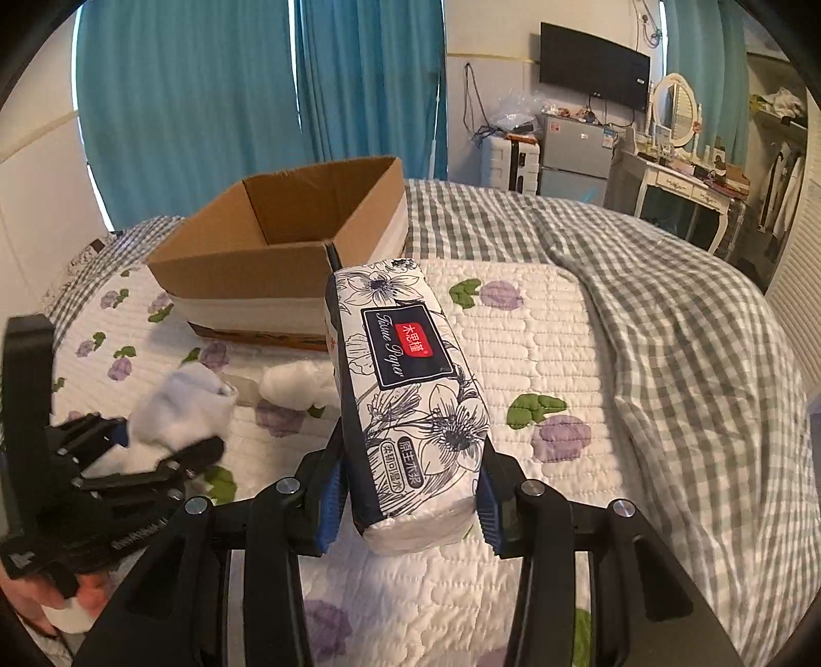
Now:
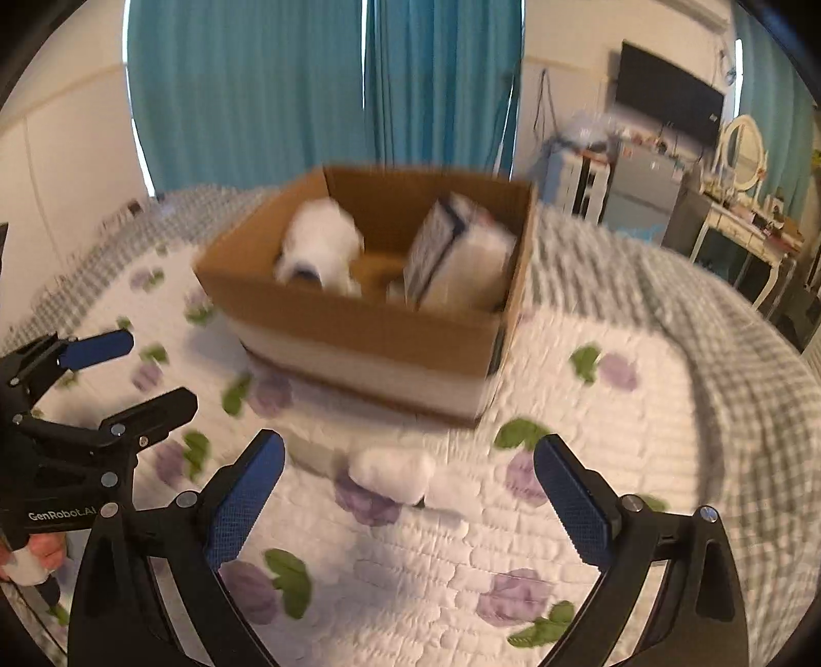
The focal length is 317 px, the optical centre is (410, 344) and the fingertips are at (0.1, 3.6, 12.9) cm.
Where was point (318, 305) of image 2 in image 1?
[233, 265]
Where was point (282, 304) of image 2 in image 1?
[211, 273]
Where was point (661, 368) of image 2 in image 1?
[551, 289]
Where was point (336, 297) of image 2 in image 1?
[244, 252]
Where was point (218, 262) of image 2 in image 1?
[164, 255]
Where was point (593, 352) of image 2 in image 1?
[474, 284]
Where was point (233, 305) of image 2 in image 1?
[177, 285]
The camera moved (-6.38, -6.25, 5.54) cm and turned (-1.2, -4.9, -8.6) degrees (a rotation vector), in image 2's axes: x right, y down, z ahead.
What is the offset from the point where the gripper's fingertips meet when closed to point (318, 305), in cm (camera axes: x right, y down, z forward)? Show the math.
Same point in image 1: (233, 265)
Lens distortion: too large to triangulate
Depth: about 16.0 cm
Right of the camera: about -4.8 cm
Down from the camera: about -2.0 cm
From the fingertips = (right, down, depth) - fingertips = (-4.8, -2.0, 16.0) - (0.1, 3.6, 12.9) = (-4.9, -5.6, 3.1) cm
If I closed now, would that point be between the fingertips? no
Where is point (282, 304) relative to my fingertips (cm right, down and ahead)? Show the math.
Same point in image 1: (211, 273)
Lens distortion: too large to triangulate
Depth: about 17.1 cm
Right of the camera: about -7.3 cm
Down from the camera: about -2.3 cm
From the fingertips = (right, down, depth) - fingertips = (-7.3, -2.3, 17.1) - (0.1, 3.6, 12.9) = (-7.4, -5.9, 4.2) cm
If I closed now, would that point be between the fingertips? no
